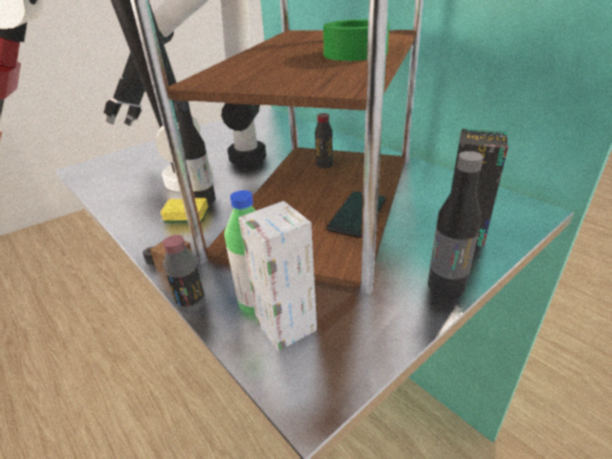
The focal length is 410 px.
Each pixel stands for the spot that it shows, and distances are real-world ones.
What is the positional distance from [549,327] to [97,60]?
283.6 centimetres

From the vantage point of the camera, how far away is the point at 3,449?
56.17 inches

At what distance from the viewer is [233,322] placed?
0.626 meters

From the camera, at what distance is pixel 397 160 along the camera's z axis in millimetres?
1041

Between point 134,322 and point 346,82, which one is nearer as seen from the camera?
point 346,82

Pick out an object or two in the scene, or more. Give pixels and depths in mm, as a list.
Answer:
- phone (351, 215): 820 mm
- bottle (183, 274): 606 mm
- sponge (178, 212): 857 mm
- box (280, 272): 506 mm

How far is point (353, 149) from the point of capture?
1144mm

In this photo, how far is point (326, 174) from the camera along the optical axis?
3.263 feet

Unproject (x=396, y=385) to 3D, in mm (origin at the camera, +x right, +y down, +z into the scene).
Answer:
(122, 211, 546)

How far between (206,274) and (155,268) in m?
0.102

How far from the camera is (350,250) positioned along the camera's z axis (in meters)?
0.740

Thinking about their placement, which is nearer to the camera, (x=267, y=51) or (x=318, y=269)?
(x=318, y=269)

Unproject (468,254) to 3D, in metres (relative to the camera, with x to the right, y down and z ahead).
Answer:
(0.240, 0.037, 0.600)

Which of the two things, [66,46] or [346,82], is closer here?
[346,82]

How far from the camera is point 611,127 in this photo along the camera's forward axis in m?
0.750

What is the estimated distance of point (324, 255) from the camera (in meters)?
0.730

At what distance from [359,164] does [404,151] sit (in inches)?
4.88

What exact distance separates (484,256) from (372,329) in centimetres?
27.3
